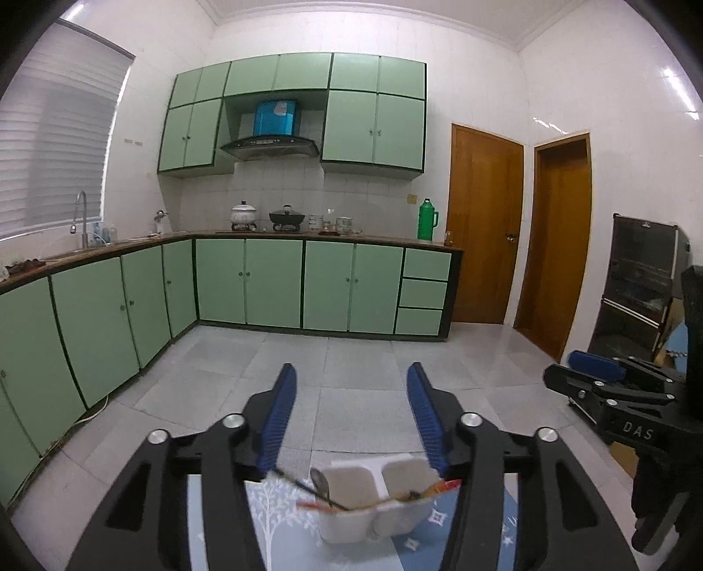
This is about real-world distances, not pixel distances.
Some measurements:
straight-line distance the point at (x=162, y=388) to the point at (x=126, y=347) = 0.3 m.
the point at (x=284, y=344) vs the point at (x=162, y=388) farther = The point at (x=284, y=344).
shallower of the point at (x=126, y=347) and the point at (x=235, y=194) = The point at (x=126, y=347).
farther one between the point at (x=234, y=509) and the point at (x=305, y=232) = The point at (x=305, y=232).
the point at (x=327, y=141) observed depth = 1.8 m.
d(the point at (x=284, y=344), the point at (x=305, y=232)) = 0.9 m.
